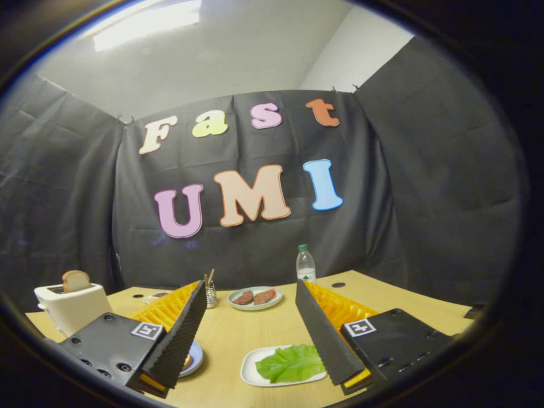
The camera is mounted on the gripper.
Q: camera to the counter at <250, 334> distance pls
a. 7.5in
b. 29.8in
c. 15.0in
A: c. 15.0in
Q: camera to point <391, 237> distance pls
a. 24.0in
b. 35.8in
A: b. 35.8in
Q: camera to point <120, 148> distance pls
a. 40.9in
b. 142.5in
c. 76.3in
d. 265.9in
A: a. 40.9in
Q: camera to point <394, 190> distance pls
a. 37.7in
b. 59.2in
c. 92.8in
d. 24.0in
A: a. 37.7in
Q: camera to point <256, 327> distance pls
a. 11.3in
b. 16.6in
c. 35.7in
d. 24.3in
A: b. 16.6in
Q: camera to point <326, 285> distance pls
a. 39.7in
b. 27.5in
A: b. 27.5in
